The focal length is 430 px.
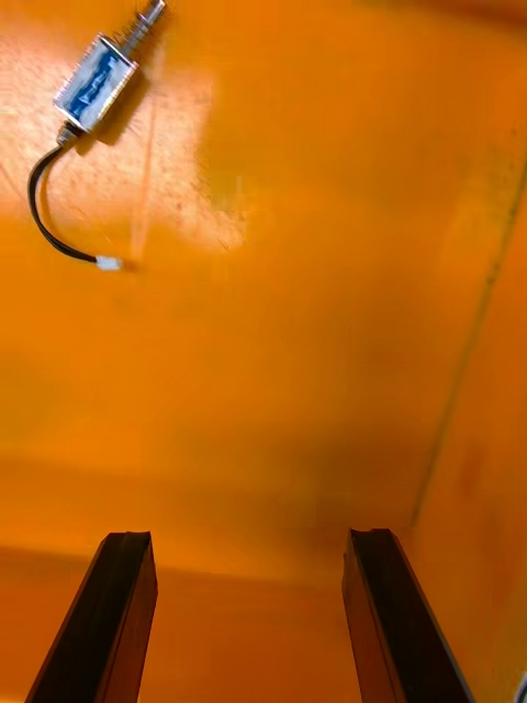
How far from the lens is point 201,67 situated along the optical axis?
162 mm

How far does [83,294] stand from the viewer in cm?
18.3

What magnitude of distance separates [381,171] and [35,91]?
0.14 meters

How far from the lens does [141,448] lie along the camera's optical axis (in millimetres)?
203

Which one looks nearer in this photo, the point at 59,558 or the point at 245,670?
the point at 245,670

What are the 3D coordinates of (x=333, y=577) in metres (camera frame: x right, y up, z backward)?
(0.042, -0.124, -0.224)

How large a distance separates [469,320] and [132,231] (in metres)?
0.15

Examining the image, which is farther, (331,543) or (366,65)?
(331,543)

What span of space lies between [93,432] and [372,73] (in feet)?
0.63

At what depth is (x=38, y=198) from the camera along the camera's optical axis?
17.3 cm

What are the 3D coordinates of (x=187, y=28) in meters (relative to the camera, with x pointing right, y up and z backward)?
(-0.025, 0.117, -0.159)

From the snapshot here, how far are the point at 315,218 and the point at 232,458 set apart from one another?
0.379ft

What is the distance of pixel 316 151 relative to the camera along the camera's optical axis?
17.1 centimetres

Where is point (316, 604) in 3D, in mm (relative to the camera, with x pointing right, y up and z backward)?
(33, -136, -220)

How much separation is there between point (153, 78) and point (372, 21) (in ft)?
0.28

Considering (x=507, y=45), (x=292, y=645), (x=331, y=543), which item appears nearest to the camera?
(x=507, y=45)

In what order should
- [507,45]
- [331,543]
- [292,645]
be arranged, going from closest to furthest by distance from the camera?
[507,45], [292,645], [331,543]

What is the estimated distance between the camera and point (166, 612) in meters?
0.20

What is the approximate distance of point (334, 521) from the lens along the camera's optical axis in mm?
215

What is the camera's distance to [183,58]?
6.36 inches

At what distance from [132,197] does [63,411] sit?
0.10m

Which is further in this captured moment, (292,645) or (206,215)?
(292,645)

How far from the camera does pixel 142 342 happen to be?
189 millimetres
